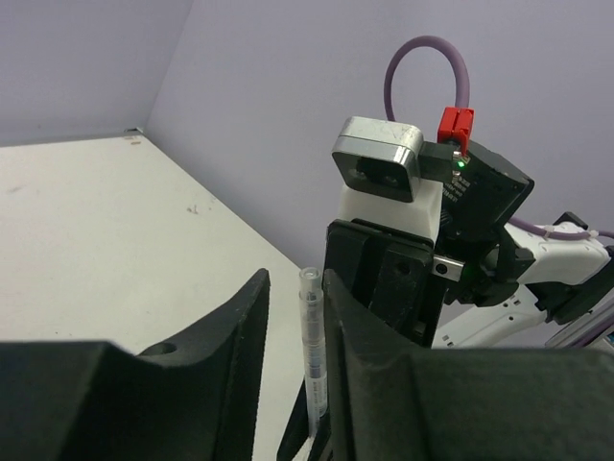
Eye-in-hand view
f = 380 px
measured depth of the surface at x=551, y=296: 18 inches.
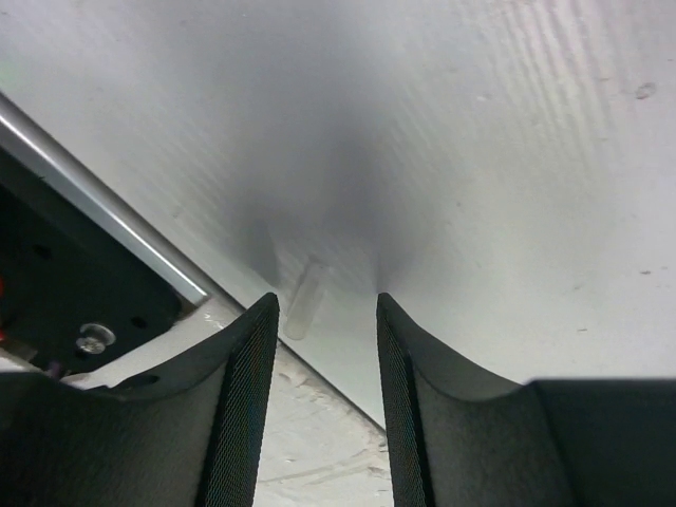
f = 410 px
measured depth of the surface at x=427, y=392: 3 inches.
